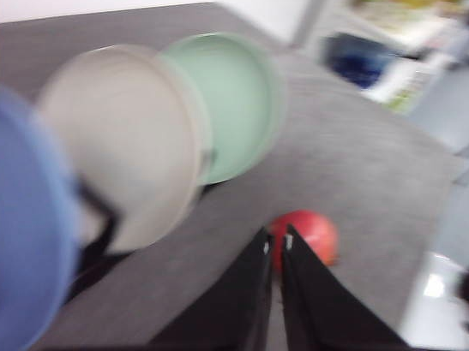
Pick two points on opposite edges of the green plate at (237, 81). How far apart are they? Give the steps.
Physical size ≈ 18.7 cm
Edges: (209, 34), (254, 164)
Size in pixels = √((254 - 209)² + (164 - 34)²) = 138 px
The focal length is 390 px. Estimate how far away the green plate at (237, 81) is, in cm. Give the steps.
Depth = focal length · physical size / size in pixels = 390 · 18.7 / 138 = 52.8 cm
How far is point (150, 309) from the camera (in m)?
0.389
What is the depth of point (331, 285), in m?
0.088
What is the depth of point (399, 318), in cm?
48.9
